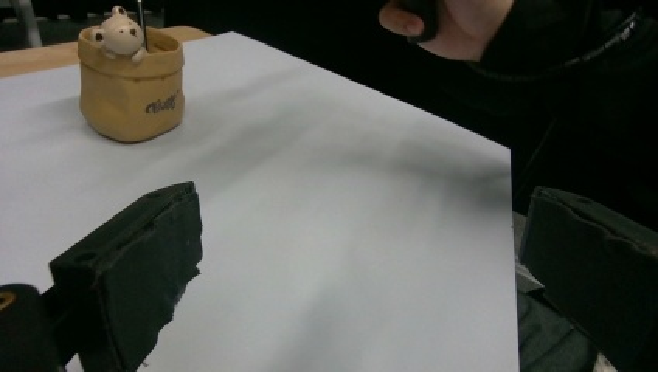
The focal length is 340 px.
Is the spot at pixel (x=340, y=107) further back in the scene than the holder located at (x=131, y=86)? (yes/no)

yes

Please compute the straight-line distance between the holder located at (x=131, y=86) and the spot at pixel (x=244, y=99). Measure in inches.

6.2in

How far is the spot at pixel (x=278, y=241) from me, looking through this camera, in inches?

10.0in

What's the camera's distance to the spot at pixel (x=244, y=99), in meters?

0.412m

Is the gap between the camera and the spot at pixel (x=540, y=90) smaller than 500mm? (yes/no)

yes

